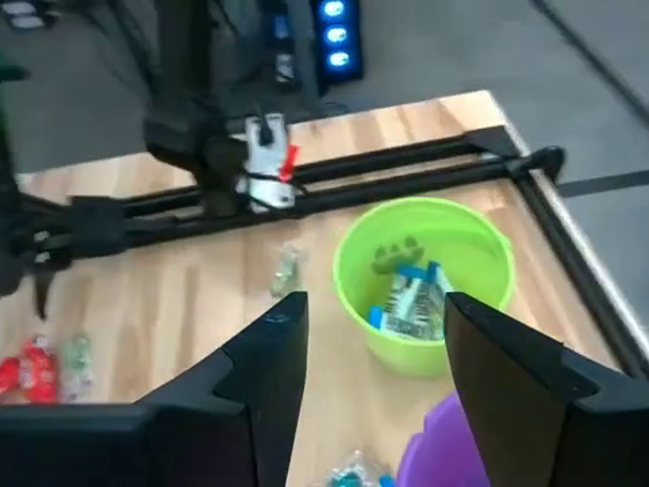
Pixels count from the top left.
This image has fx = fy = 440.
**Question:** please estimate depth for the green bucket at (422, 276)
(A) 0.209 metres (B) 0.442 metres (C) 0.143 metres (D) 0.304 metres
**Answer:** B

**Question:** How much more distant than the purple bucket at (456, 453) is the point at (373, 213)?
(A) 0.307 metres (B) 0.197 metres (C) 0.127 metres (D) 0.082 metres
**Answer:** D

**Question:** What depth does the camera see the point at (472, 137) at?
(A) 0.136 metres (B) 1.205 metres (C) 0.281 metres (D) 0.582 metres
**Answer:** D

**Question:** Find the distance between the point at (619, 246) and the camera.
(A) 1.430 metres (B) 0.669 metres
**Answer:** A

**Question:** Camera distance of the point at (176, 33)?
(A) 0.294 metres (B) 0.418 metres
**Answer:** B

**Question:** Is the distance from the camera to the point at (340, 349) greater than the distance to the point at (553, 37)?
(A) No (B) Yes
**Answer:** A

